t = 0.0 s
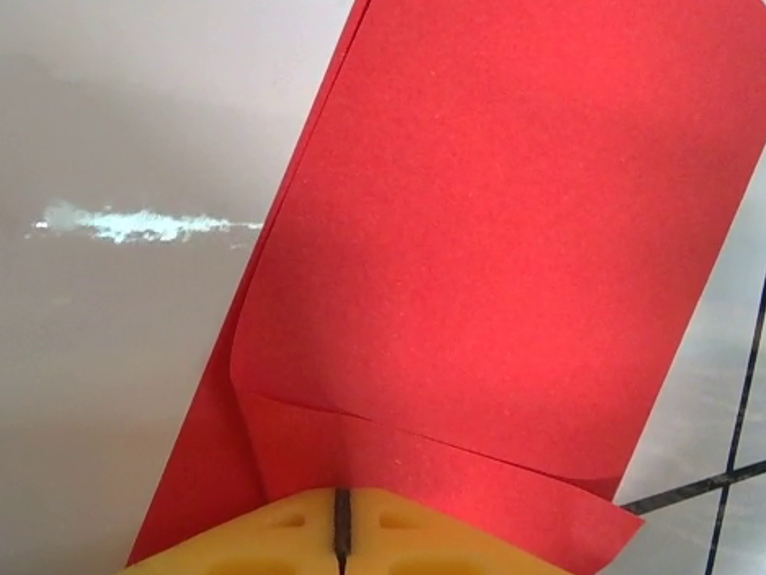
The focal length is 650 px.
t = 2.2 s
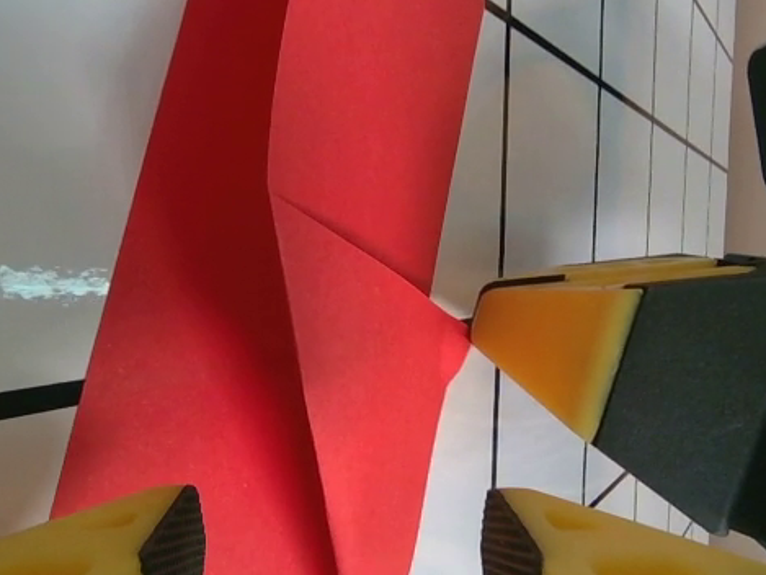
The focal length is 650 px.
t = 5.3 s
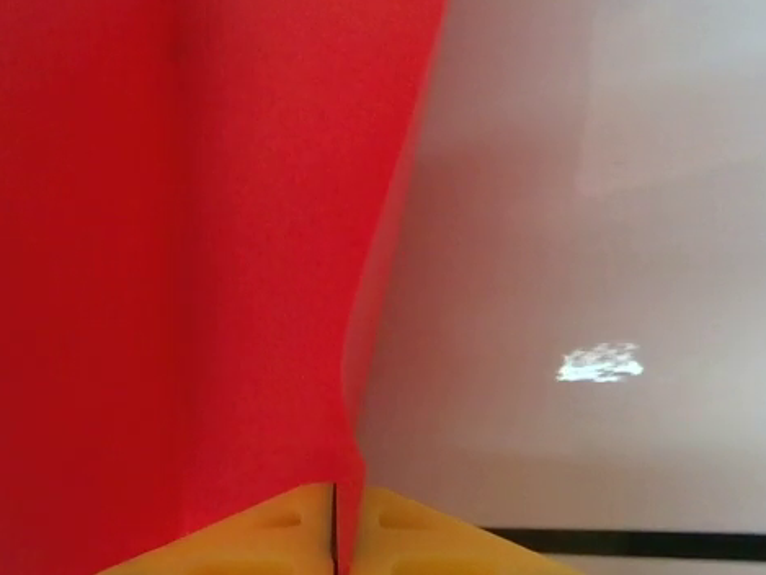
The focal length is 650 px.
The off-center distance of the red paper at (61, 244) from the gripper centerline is 0.046 metres left.
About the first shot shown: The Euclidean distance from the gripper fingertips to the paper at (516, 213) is 0.055 metres.
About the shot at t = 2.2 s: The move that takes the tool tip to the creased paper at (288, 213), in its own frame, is 0.011 metres left, 0.025 metres up and 0.058 metres forward.
